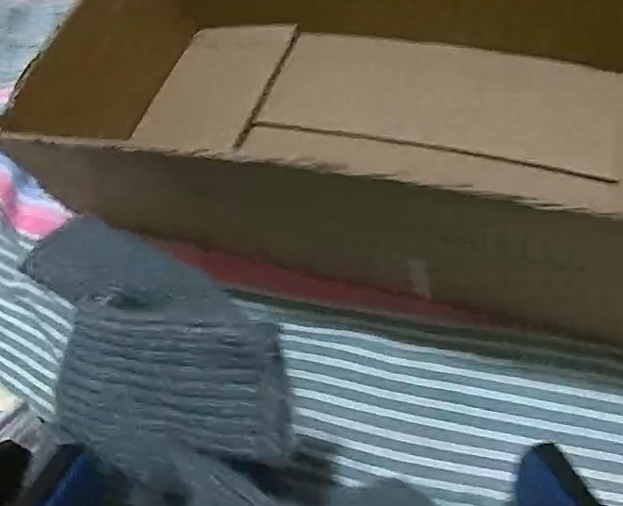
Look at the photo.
Of the socks at 211,444 and the open box at 505,123, which lies nearer to the camera? Tell me briefly. -> the socks
Of pixel 585,118 and pixel 237,432, which lies nearer to the camera? Tell me briefly. -> pixel 237,432
Of pixel 574,407 and pixel 490,6, which lies nearer to the camera? Tell me briefly. -> pixel 574,407
distance from pixel 237,432 to the socks at 211,444? Answer in a sentence. -> I'd say 0.6 cm.
How far is pixel 282,132 from the open box at 505,123? Answer in a sentence. -> That's roughly 8.4 cm.
camera to pixel 282,132 distance pls
Answer in a sentence. -> That's 22.1 cm.
